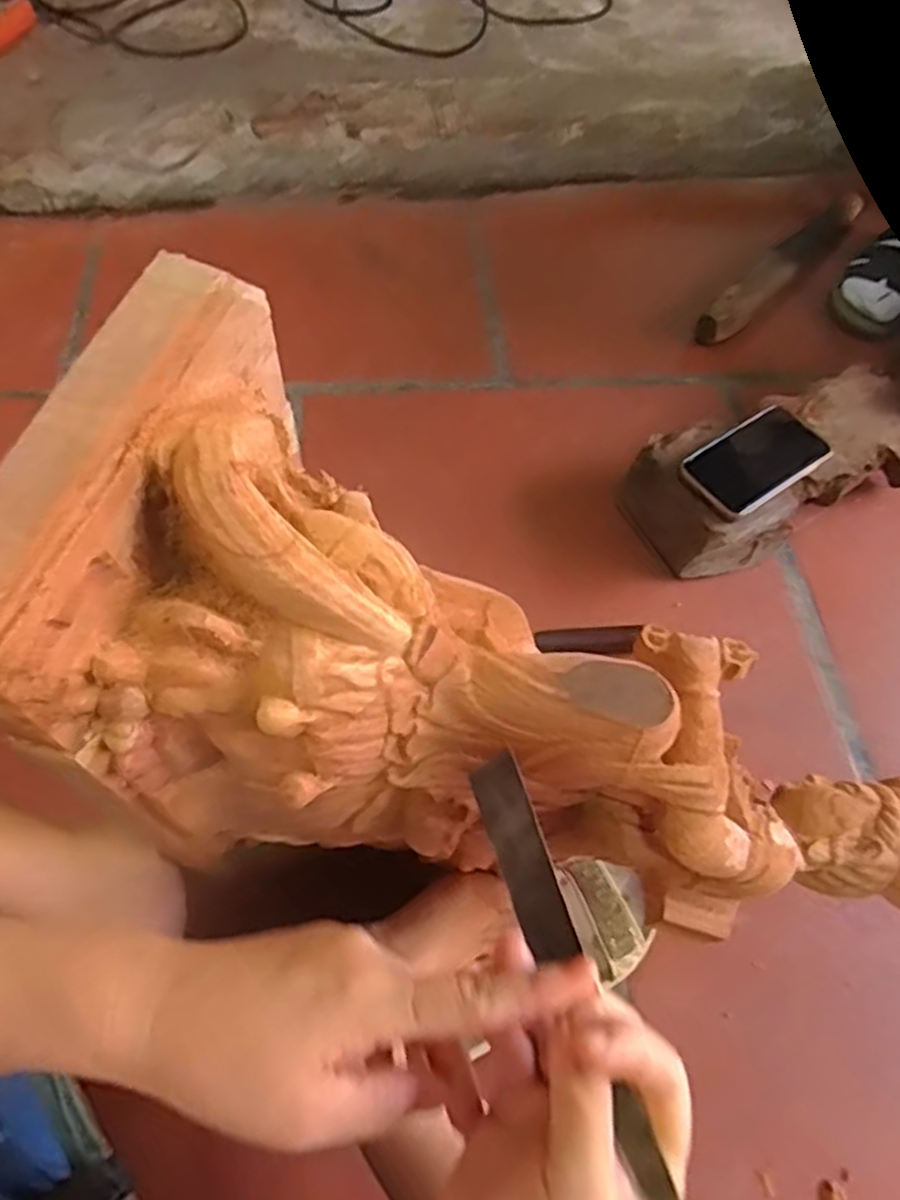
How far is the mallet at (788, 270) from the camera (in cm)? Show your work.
Edges: (695, 342), (861, 197)
Actual size parallel to the image plane ~ 28.5 cm
Size in the image = sqrt((861 - 695)**2 + (342 - 197)**2) = 220 px
Focal length ~ 750 px
Distance = focal length * actual size / size in the image = 750 * 28.5 / 220 = 97.2 cm
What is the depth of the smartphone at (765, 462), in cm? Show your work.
Edges: (701, 496), (806, 426)
Actual size parallel to the image plane ~ 12.1 cm
Size in the image = sqrt((806 - 701)**2 + (496 - 426)**2) = 126 px
Distance = focal length * actual size / size in the image = 750 * 12.1 / 126 = 72.0 cm
